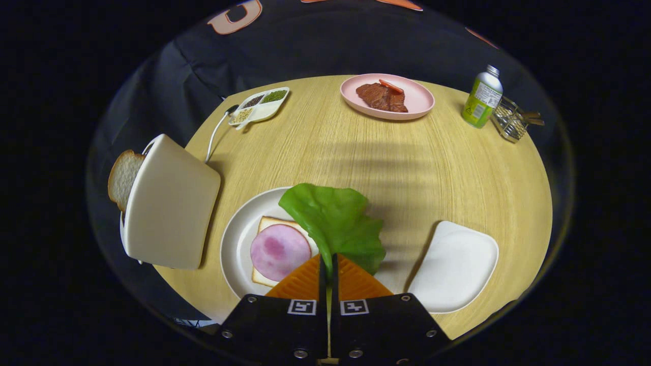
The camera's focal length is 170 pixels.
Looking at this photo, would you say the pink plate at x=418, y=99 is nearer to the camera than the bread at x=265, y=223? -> nope
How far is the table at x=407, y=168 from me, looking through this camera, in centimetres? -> 22.7
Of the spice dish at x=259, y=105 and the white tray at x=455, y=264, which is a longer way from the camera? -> spice dish
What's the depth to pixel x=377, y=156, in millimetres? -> 245
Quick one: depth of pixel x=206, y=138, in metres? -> 0.381
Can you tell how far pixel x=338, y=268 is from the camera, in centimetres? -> 11.4
